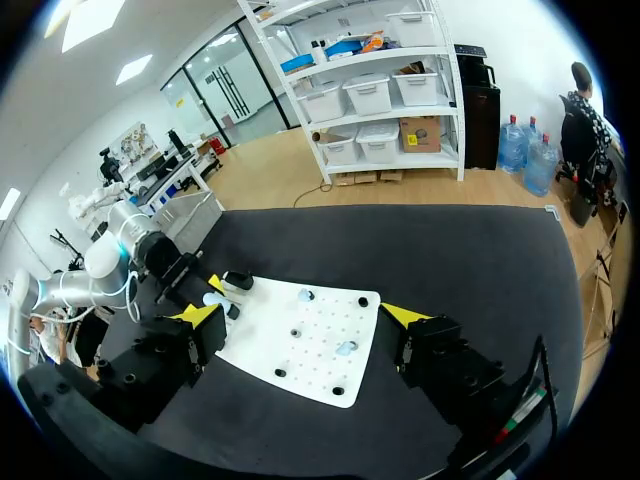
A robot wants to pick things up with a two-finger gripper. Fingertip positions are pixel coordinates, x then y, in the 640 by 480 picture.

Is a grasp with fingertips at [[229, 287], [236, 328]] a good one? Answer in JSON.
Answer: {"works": false, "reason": "finger_hits_object"}

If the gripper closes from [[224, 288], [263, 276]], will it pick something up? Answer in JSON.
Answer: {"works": false, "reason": "blocked"}

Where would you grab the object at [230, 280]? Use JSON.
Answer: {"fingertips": [[239, 266], [246, 302]]}

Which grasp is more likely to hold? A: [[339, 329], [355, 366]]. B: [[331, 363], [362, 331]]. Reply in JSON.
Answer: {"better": "A", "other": "slips"}

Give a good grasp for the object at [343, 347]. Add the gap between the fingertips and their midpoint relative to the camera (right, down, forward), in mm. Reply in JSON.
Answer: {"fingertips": [[342, 336], [349, 358]], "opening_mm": 32, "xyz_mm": [47, 139, 229]}

